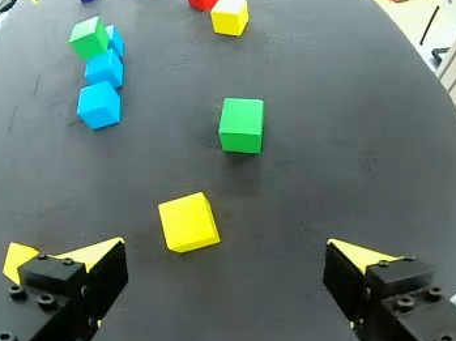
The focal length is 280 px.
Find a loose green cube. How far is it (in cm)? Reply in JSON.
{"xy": [241, 124], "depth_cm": 19.3}
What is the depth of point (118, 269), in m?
0.092
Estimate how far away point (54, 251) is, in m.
0.191
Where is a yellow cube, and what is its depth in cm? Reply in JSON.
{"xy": [188, 222], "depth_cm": 16.5}
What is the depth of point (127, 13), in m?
0.336
